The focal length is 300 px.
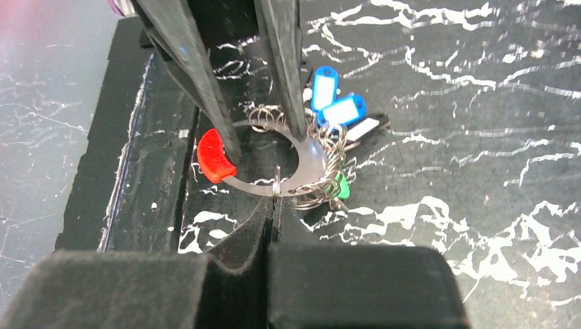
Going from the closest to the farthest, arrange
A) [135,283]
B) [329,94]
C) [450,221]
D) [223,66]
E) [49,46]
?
[135,283] → [450,221] → [329,94] → [223,66] → [49,46]

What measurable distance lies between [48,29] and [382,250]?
0.540 meters

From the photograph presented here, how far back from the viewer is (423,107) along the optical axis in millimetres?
250

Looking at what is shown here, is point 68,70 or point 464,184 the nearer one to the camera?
point 464,184

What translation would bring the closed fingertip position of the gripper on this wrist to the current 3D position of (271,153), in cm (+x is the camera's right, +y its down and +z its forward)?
(-0.9, -3.0, 11.5)

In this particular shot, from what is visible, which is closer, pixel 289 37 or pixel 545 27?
pixel 289 37

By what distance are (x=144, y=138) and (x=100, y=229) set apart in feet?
0.313

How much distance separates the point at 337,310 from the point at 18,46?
1.828 feet

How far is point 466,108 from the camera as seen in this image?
0.795ft

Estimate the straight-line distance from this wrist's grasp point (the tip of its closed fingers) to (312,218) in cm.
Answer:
9.3

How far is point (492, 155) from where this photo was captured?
0.225 metres

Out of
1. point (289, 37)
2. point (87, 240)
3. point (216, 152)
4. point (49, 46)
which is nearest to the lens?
point (289, 37)

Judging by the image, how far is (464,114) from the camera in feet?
0.791

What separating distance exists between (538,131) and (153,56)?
379 millimetres

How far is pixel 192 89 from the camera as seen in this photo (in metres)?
0.155

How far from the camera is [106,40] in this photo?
0.366m

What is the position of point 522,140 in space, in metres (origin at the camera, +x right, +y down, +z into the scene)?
(0.177, -0.020, 0.224)

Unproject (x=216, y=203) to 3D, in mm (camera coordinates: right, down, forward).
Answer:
(-64, 31, 257)

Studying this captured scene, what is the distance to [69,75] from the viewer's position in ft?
1.175

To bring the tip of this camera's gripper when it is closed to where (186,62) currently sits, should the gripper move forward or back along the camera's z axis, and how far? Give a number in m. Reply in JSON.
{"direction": "back", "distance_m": 0.031}

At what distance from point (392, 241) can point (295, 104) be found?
0.459ft

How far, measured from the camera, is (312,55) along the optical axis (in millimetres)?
293

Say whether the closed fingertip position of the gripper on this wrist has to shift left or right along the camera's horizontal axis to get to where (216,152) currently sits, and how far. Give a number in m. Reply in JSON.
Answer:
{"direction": "left", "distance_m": 0.040}

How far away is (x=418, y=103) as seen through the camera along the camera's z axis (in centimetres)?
25.2

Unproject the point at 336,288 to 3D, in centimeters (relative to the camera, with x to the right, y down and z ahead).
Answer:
(0.5, 1.3, 3.1)

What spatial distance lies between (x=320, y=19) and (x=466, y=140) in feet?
0.612

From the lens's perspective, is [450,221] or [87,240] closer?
[450,221]
